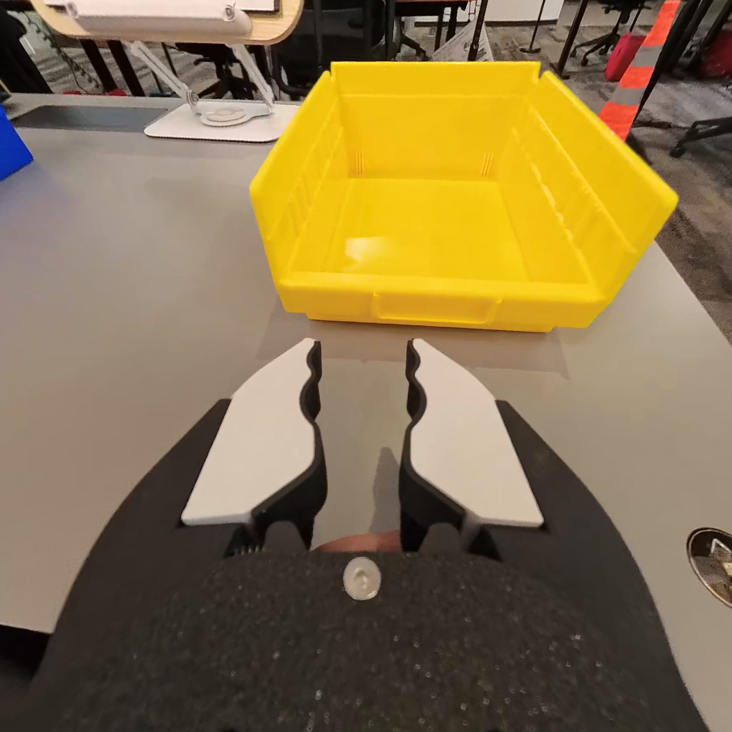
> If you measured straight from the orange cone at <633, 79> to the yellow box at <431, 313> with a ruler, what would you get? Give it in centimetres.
~185.6 centimetres.
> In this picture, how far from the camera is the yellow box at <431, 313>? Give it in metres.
~0.204 metres.
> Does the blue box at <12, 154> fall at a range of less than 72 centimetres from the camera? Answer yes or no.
Yes.
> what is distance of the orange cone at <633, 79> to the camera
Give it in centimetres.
~124.6 centimetres.
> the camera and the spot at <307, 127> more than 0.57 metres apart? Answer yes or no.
No.
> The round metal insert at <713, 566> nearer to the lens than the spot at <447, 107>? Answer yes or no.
Yes.
